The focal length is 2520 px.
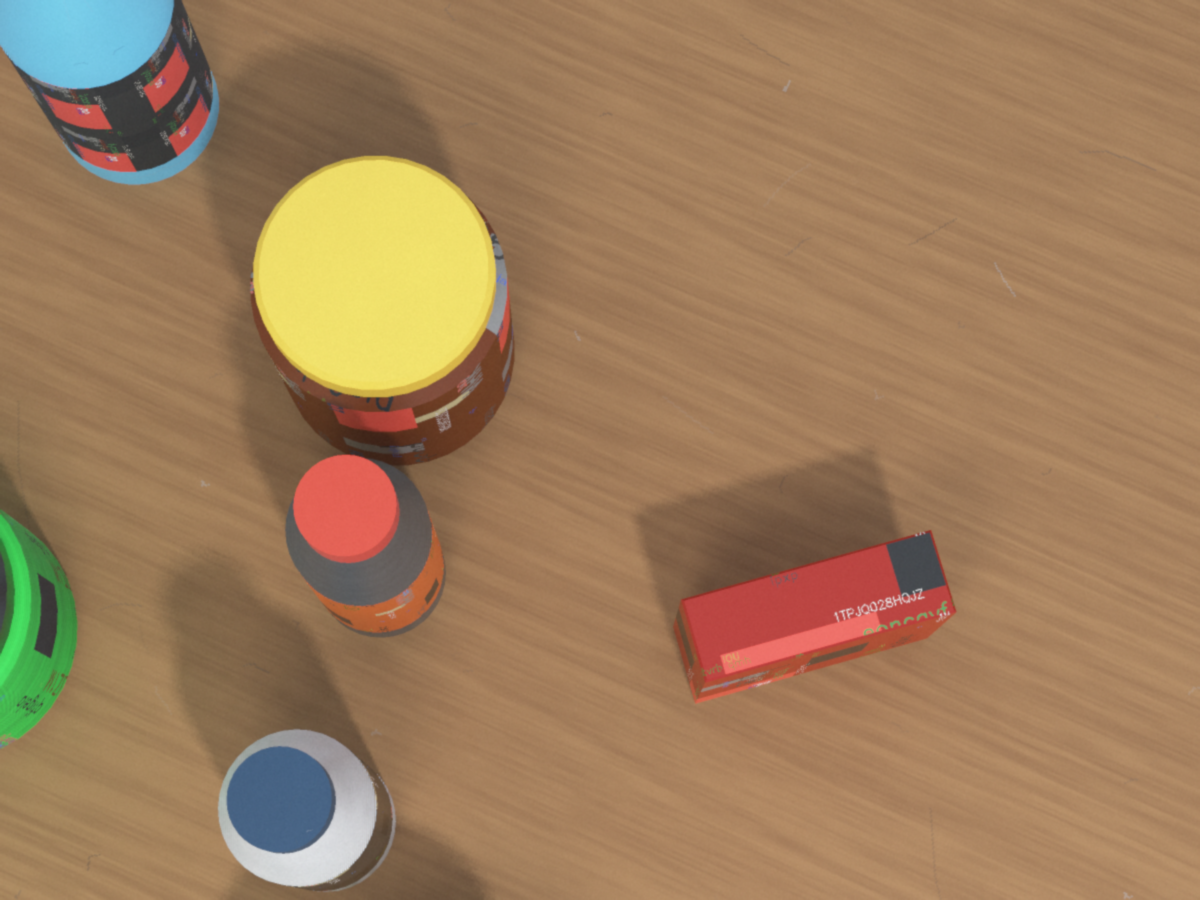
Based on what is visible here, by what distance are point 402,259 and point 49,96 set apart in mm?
135

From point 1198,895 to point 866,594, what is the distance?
0.546 feet

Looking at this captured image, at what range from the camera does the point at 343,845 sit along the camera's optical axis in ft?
2.46

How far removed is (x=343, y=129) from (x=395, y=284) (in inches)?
5.81

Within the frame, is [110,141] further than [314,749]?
Yes

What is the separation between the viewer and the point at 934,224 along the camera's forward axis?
897 millimetres

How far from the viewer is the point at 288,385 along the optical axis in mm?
813

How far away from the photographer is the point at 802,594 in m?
0.80

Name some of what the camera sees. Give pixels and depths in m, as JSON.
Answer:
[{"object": "bottle", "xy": [306, 812], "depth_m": 0.718}, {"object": "jar", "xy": [385, 309], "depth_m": 0.771}]

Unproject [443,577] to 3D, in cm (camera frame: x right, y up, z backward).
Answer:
(-5.3, -4.3, -86.0)

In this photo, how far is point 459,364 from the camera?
30.87 inches

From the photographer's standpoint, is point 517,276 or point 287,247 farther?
point 517,276

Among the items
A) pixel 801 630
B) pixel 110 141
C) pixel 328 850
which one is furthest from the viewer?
pixel 110 141

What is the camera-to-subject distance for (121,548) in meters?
0.87

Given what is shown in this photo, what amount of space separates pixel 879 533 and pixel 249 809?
26.2 cm

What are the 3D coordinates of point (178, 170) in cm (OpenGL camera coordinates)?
(-15.0, 9.9, -89.7)

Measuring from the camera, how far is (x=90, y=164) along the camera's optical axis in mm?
885

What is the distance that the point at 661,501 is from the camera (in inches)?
34.52
